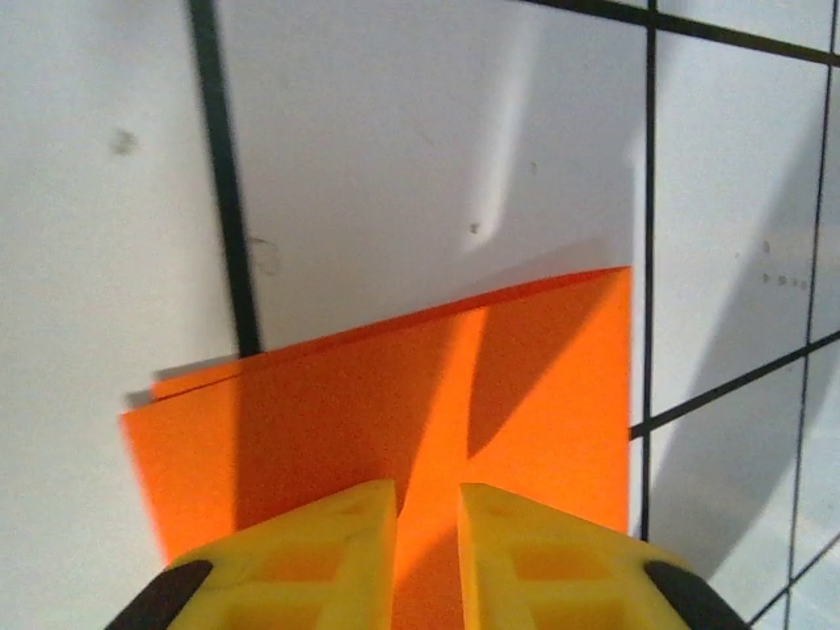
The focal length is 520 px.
Tell me the sideways offset of the orange sheet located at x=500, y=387 relative to the end effector.
Answer:
right by 1.5 cm
Should the arm shift up or down, in the image from its camera, to be aimed at the orange sheet?
Answer:
up
If the hand keeps moving straight where it points, how far until the fingertips are level with the orange sheet?
Answer:
around 1.8 cm
